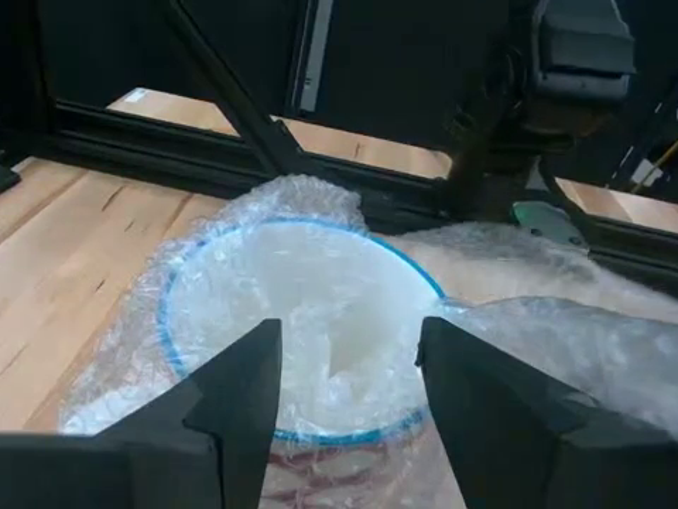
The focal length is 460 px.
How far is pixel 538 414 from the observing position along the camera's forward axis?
65 millimetres

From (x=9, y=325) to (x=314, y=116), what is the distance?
1.028 meters

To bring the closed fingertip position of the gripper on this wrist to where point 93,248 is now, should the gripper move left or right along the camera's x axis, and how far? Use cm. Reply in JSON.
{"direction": "left", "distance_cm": 16.0}

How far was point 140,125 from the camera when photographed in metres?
0.376

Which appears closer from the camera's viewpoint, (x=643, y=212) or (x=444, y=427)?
(x=444, y=427)

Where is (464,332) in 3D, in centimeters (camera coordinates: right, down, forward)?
(2.6, 1.6, 9.9)

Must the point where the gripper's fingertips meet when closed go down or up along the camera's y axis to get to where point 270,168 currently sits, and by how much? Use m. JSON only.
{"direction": "up", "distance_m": 0.085}

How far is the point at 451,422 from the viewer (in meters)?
0.090

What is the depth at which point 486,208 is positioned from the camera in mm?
357

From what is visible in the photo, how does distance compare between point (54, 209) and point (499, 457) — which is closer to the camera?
point (499, 457)

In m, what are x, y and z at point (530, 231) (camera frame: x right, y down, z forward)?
(0.141, -0.017, 0.352)

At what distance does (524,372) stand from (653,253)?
0.399 m

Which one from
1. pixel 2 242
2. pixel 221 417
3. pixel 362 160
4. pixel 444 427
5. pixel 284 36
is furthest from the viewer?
pixel 284 36

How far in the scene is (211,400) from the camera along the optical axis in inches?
2.55

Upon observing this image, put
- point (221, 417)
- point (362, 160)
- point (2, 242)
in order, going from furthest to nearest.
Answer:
1. point (362, 160)
2. point (2, 242)
3. point (221, 417)

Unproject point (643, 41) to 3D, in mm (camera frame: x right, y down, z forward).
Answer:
(646, -452, 1024)

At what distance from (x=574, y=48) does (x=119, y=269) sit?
0.290m

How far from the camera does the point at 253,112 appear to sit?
1.080 ft

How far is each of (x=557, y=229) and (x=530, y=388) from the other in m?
0.316

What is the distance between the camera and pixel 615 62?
26.1 cm

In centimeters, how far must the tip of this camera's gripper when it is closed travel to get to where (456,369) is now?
2.9

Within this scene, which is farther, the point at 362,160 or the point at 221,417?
the point at 362,160

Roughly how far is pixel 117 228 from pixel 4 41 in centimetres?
15.2

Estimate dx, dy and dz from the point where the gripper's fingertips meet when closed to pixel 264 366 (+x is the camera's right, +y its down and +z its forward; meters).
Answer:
(-0.017, 0.000, -0.028)

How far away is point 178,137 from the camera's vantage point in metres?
0.379

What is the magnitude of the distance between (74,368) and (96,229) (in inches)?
4.48

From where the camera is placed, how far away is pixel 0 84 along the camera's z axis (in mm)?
320
